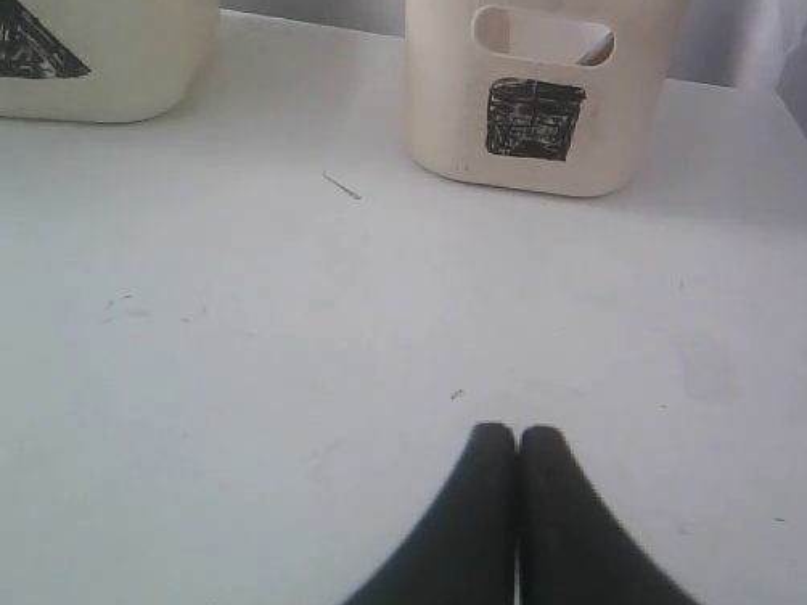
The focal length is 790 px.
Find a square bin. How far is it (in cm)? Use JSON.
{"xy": [540, 92], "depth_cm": 45.3}
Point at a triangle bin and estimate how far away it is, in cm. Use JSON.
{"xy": [95, 26], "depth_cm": 47.3}
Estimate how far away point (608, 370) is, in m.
0.40
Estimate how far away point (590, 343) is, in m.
0.41
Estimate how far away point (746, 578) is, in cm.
31.1
